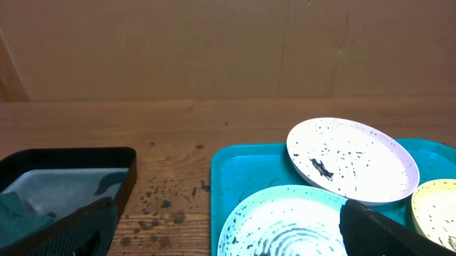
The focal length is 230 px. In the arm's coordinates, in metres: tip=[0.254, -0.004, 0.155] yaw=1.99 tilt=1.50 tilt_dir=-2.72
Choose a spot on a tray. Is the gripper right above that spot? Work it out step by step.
Tray: pixel (252, 166)
Going straight down, the gripper lands: below the picture
Gap right in the picture ≈ 0.042 m
Gap up in the picture ≈ 0.223 m
Picture right, in the arm's axes = (cos(yaw), sin(yaw)) = (cos(1.99), sin(1.99)) = (-0.407, 0.913)
Picture up, in the arm's axes = (-sin(yaw), cos(yaw)) = (-0.913, -0.407)
Move = gap right · picture right + gap up · picture up = 0.042 · (-0.407, 0.913) + 0.223 · (-0.913, -0.407) = (-0.221, -0.052) m
New position = tip + move = (0.254, -0.004) + (-0.221, -0.052) = (0.033, -0.056) m
Length of the move = √((-0.221)² + (-0.052)²) = 0.227 m
Lined up (within 0.02 m)? 0.227 ≥ 0.02, so no
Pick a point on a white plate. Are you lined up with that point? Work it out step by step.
White plate: pixel (371, 166)
Going straight down, the gripper lands: below the picture
Gap right in the picture ≈ 0.223 m
Gap up in the picture ≈ 0.214 m
Picture right, in the arm's axes = (cos(yaw), sin(yaw)) = (cos(1.99), sin(1.99)) = (-0.407, 0.913)
Picture up, in the arm's axes = (-sin(yaw), cos(yaw)) = (-0.913, -0.407)
Move = gap right · picture right + gap up · picture up = 0.223 · (-0.407, 0.913) + 0.214 · (-0.913, -0.407) = (-0.286, 0.117) m
New position = tip + move = (0.254, -0.004) + (-0.286, 0.117) = (-0.032, 0.113) m
Length of the move = √((-0.286)² + 0.117²) = 0.309 m
Lined up (within 0.02 m)? 0.309 ≥ 0.02, so no
